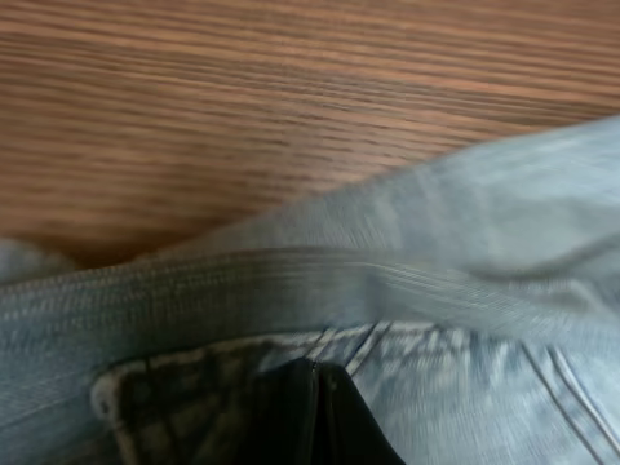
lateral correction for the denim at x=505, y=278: right 6.6 cm
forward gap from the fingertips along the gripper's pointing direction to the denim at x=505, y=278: 5.8 cm
